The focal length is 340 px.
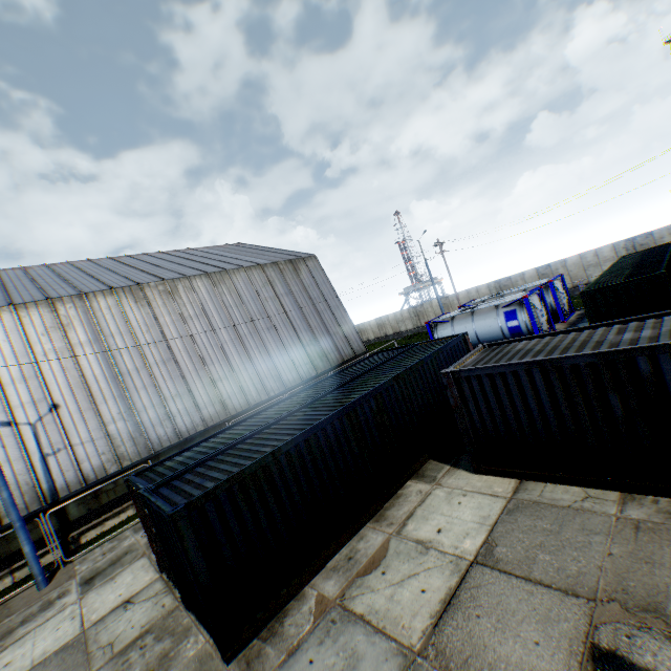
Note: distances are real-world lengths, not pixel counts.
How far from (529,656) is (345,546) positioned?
4.40 metres

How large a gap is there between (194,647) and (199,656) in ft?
1.15

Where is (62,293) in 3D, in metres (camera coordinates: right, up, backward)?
(-15.15, 2.36, -18.61)

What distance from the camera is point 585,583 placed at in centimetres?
537

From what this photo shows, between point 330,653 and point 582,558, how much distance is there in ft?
15.2

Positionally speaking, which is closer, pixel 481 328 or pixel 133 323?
pixel 133 323

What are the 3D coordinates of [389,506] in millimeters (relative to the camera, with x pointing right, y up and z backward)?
(1480, -4698, -9195)

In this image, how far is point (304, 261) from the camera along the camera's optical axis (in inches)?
1137

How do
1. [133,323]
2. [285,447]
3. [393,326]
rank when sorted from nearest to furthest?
[285,447]
[133,323]
[393,326]

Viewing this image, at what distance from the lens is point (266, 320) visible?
24.4m

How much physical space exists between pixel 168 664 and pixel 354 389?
25.3 ft

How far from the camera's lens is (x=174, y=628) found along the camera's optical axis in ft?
24.8

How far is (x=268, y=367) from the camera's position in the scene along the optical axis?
2292 cm

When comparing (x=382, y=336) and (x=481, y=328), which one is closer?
(x=481, y=328)

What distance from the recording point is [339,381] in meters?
13.9

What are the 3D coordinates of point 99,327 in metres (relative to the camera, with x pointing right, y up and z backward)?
(-12.81, 0.43, -18.17)

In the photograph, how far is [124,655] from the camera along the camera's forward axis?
7.29 meters

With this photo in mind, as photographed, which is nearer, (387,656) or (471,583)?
(387,656)

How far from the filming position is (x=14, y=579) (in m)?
12.9

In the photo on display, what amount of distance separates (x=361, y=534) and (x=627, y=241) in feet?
109

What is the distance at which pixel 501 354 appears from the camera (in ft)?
30.0

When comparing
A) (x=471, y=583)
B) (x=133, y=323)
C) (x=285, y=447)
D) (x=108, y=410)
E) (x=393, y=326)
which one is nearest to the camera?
(x=471, y=583)

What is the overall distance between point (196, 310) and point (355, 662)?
20.0 metres
